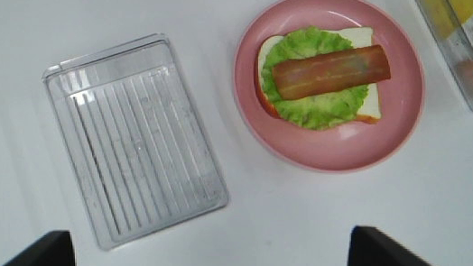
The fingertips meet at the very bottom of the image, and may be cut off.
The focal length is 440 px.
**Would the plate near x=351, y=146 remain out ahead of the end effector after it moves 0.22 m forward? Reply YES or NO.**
YES

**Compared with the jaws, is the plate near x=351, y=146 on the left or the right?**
right

